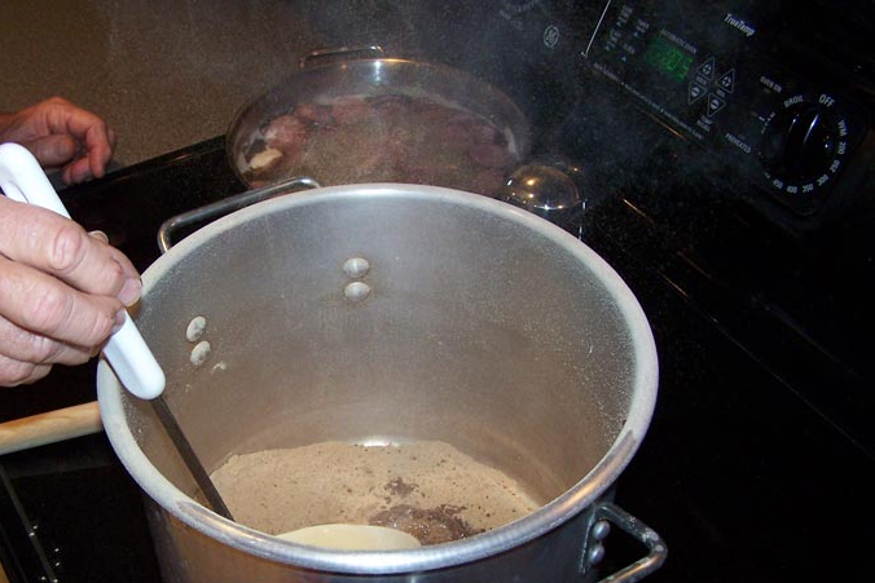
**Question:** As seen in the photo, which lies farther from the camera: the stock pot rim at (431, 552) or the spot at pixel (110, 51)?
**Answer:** the spot at pixel (110, 51)

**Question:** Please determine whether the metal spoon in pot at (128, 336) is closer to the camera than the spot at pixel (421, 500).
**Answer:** yes

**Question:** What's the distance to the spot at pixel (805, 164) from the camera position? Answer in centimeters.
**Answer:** 86.0 cm

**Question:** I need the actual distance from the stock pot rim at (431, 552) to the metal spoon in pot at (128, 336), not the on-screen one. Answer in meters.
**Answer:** 0.204 m

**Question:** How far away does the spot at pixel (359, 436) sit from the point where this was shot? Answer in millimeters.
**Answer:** 1013 mm

